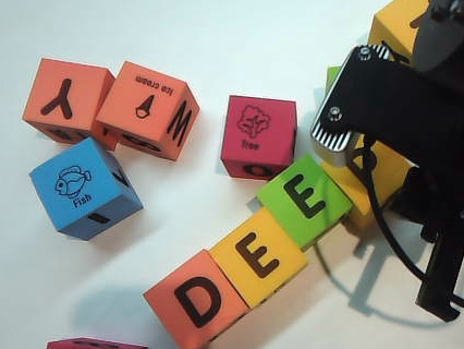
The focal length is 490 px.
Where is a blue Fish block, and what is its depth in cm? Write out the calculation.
Position in the image: (85, 188)
Endpoints: (61, 153), (106, 229)
Size in the image = √((106 - 61)² + (229 - 153)²) = 88 px
Actual size ≈ 6.6 cm
Distance = focal length · actual size / size in the image = 490 · 6.6 / 88 = 36.8 cm
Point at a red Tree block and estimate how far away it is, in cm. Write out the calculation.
Position in the image: (259, 135)
Endpoints: (254, 179), (262, 98)
Size in the image = √((262 - 254)² + (179 - 98)²) = 81 px
Actual size ≈ 6.5 cm
Distance = focal length · actual size / size in the image = 490 · 6.5 / 81 = 39.3 cm
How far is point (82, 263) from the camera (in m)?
0.386
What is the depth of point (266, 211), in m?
0.347
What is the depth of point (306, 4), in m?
0.445
